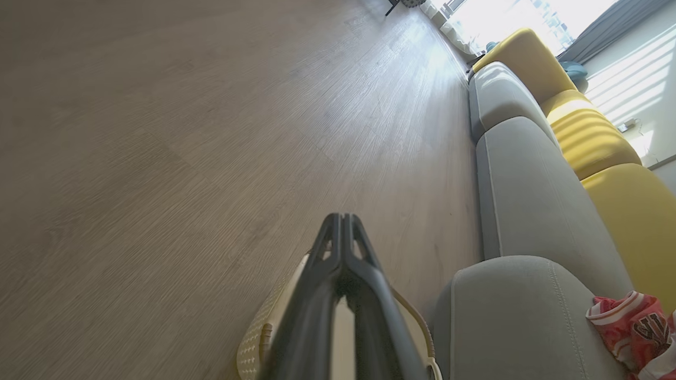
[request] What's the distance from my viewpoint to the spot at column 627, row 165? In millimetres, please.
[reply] 1482 millimetres, roughly.
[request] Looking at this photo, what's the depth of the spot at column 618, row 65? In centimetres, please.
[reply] Looks like 249.2 centimetres.
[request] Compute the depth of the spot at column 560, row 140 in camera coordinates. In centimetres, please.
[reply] Around 192.5 centimetres.
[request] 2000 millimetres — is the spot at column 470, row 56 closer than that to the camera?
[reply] no
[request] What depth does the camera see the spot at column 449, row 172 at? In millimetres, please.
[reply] Roughly 1312 millimetres from the viewpoint.
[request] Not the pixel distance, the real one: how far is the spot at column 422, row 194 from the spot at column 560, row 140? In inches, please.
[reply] Around 62.3 inches.
